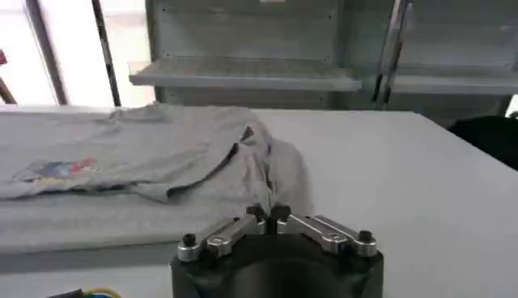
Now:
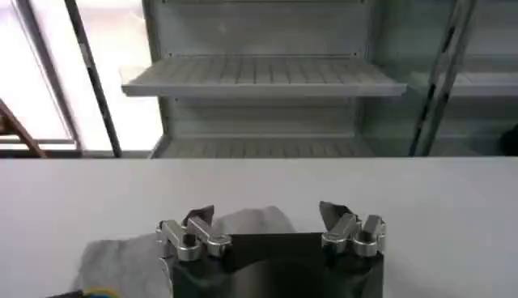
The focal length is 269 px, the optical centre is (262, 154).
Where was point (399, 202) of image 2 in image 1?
[329, 128]
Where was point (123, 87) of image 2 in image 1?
[130, 76]
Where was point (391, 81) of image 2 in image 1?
[350, 79]
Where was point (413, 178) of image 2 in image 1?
[341, 119]
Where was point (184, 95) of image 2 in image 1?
[182, 84]
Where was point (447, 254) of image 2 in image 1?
[348, 144]
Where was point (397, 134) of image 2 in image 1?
hidden
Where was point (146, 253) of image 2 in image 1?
[182, 140]
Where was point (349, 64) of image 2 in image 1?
[319, 67]
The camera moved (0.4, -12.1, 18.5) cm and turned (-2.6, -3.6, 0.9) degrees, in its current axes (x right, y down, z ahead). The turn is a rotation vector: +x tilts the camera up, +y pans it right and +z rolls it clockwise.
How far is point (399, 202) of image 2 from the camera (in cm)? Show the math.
In image 1: (329, 128)
Lens distortion: small
Without the rotation = (329, 128) rotated by (2.6, 3.6, -0.9) degrees = (347, 114)
Parallax in y = 114 - 202 = -88 px
Pixels from centre = 114 - 154 = -40 px
Depth = (focal length * move down - pixels from centre * move ahead) / parallax = (269 * (-12.1) - (-40) * 18.5) / (-88) = (-3254.9 - (-740)) / (-88) = -2514.9 / (-88) = 28.6 cm
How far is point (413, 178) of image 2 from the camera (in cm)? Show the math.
In image 1: (341, 119)
Lens distortion: small
Without the rotation = (341, 119) rotated by (2.6, 3.6, -0.9) degrees = (360, 104)
Parallax in y = 104 - 178 = -74 px
Pixels from centre = 104 - 154 = -50 px
Depth = (focal length * move down - pixels from centre * move ahead) / parallax = (269 * (-12.1) - (-50) * 18.5) / (-74) = (-3254.9 - (-925)) / (-74) = -2329.9 / (-74) = 31.5 cm
